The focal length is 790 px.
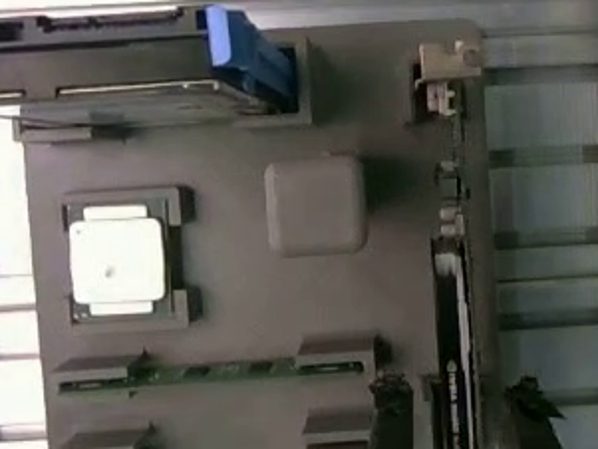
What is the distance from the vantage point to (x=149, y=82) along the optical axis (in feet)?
0.748

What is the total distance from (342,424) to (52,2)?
9.54 inches

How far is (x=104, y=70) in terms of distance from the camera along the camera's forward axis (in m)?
0.228

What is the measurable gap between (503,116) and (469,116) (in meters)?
0.020

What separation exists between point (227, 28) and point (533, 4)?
20.4cm

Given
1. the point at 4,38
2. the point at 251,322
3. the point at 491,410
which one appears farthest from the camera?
the point at 251,322

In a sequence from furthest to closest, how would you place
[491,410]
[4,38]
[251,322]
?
[251,322], [491,410], [4,38]

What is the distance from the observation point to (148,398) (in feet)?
1.291

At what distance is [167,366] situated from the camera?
39.1 cm

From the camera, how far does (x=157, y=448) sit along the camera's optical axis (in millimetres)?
395

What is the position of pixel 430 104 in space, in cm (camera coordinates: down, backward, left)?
(-4.9, -31.2, -5.3)

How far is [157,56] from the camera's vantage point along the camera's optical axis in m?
0.226

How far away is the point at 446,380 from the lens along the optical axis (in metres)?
0.303

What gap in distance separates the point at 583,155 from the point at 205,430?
0.737 ft

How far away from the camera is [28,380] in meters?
0.407

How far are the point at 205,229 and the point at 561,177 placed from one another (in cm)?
17.3

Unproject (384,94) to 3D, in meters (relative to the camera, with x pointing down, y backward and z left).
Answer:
(-0.062, -0.367, -0.041)

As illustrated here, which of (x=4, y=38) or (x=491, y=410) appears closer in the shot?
(x=4, y=38)

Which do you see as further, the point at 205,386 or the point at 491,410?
the point at 205,386

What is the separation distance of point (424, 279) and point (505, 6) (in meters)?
0.137

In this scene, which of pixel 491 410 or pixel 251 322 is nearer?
pixel 491 410

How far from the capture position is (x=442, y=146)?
1.202 feet

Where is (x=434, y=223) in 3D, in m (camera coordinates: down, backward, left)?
(0.000, -0.371, -0.065)
